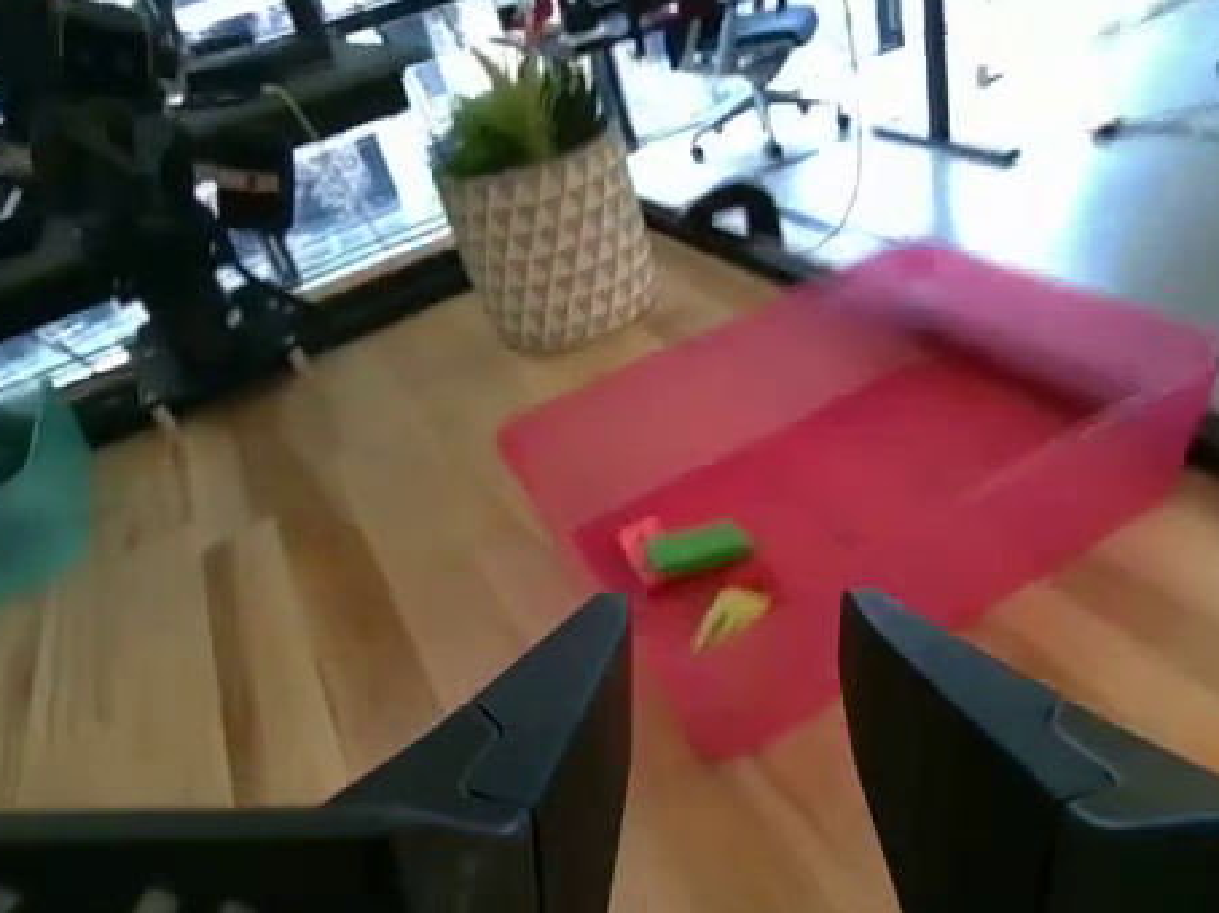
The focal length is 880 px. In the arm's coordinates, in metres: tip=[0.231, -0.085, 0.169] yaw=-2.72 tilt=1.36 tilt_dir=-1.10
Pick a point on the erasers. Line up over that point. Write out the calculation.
Erasers: pixel (688, 551)
Spot straight below the gripper: below the image
Error right in the image ≈ -0.036 m
Error up in the image ≈ 0.225 m
Image right, in the arm's axes = (cos(yaw), sin(yaw)) = (cos(-2.72), sin(-2.72)) = (-0.912, -0.409)
Image up, in the arm's axes = (-sin(yaw), cos(yaw)) = (0.409, -0.912)
Move = error right × image right + error up × image up = -0.036 × (-0.912, -0.409) + 0.225 × (0.409, -0.912) = (0.125, -0.190) m
Goal = tip + move = (0.231, -0.085) + (0.125, -0.190) = (0.356, -0.275) m
Length of the move = √(0.125² + (-0.190)²) = 0.227 m
Lined up to begin with (within 0.02 m)? 0.227 ≥ 0.02, so no
